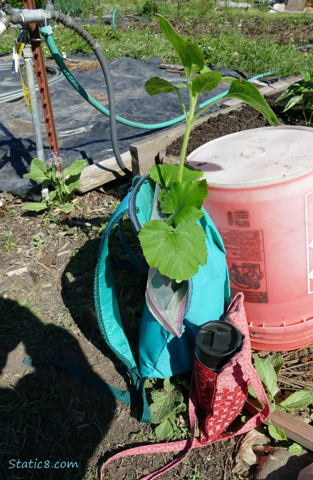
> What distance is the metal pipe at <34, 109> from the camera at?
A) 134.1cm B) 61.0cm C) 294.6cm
A
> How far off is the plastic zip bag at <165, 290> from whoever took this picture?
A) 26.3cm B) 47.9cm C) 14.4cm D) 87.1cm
D
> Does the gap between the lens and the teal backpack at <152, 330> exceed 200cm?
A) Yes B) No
B
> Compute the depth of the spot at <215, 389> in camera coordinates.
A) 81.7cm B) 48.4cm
A
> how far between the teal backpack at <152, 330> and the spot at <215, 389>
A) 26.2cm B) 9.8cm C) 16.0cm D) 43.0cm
C
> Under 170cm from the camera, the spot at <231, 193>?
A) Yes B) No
A
